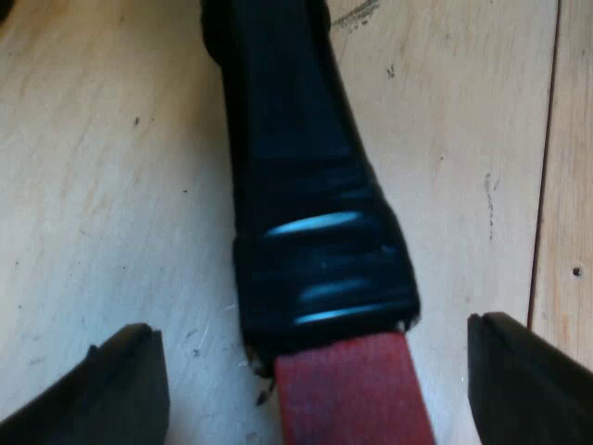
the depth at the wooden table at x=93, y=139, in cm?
23.9 cm
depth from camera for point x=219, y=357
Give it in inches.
8.2 in
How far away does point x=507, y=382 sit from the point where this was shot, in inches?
4.0 in
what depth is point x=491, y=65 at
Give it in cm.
25.8 cm
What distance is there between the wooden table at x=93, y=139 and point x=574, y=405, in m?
0.214 m
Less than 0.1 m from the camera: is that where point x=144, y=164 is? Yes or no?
no
